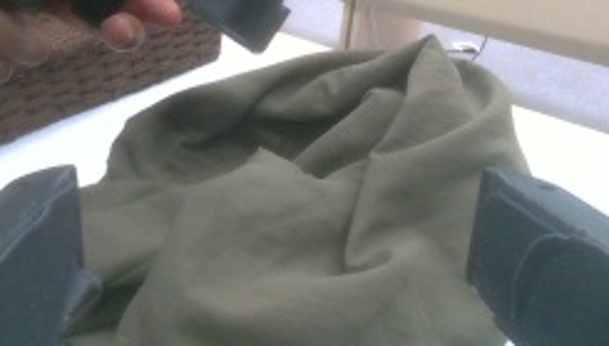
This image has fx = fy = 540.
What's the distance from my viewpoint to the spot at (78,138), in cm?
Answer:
40.1cm, roughly.
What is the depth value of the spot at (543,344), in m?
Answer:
The depth is 0.085m.
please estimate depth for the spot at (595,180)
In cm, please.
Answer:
Its depth is about 42.5cm.
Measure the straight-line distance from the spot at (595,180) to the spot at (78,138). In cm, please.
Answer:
About 38.6cm apart.
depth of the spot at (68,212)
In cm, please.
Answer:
About 8.4cm.
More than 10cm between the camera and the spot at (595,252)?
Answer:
Nope.
